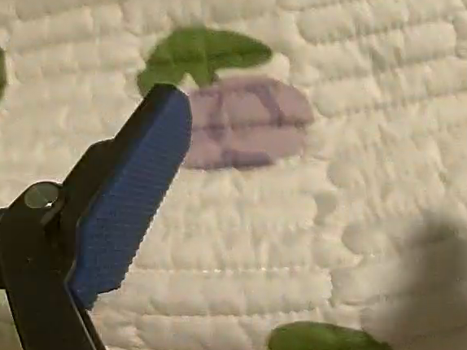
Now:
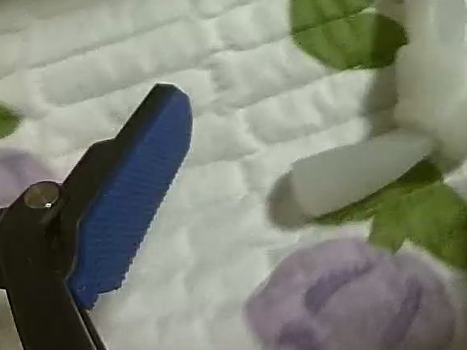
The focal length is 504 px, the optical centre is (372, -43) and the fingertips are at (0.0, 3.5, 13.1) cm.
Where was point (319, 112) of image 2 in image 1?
out of view
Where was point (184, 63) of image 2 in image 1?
[434, 16]
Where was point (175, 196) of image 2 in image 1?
[423, 119]
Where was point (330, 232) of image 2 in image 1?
out of view
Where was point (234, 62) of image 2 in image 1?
out of view
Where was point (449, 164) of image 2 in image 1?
out of view
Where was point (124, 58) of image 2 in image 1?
[384, 9]
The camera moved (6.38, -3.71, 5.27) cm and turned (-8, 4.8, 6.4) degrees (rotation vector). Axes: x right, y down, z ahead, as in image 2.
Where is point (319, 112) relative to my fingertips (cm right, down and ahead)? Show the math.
Match in image 1: out of view, so can't triangulate
Estimated depth: about 13.7 cm
Right of the camera: about -1.5 cm
Down from the camera: about 4.4 cm
Offset = (right, down, depth) - fingertips = (-1.5, 4.4, 13.7) - (0.0, 3.5, 13.1) = (-1.5, 0.9, 0.6) cm
Between the fingers? maybe
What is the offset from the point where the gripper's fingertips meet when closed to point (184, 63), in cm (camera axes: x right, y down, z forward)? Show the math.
Match in image 1: (434, 16)
Lens distortion: significant, but it mostly cancels in the depth
Without the rotation = (434, 16) rotated by (8, -4.8, -6.4) degrees = (393, -60)
Shift in x = 393 - 184 = 209 px
Pixels from centre = 393 - 372 = 21 px
Depth = (focal length * move right - pixels from centre * move ahead) / shift = (504 * 6.38 - 21 * 5.27) / 209 = (3215.52 - 110.67) / 209 = 3104.85 / 209 = 14.9 cm
Right of the camera: about -5.9 cm
Down from the camera: about 3.3 cm
Offset = (right, down, depth) - fingertips = (-5.9, 3.3, 14.9) - (0.0, 3.5, 13.1) = (-5.9, -0.2, 1.8) cm
Between the fingers? no
